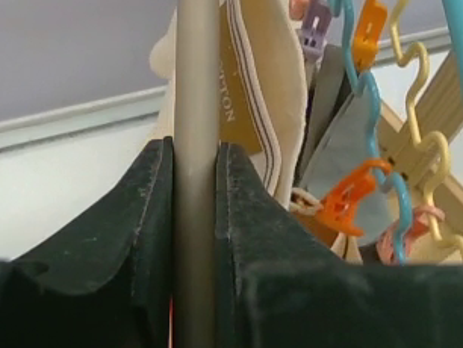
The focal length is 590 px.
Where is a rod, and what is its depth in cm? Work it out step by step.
Location: (195, 37)
Opposite edges: (176, 93), (218, 93)
Apparent size = 218 - 176 = 42 px
True size: about 1.0 cm
Depth = focal length * true size / apparent size = 590 * 1.0 / 42 = 14.0 cm
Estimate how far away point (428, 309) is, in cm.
3.2
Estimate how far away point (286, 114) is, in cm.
20.5
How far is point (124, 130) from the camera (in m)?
0.719
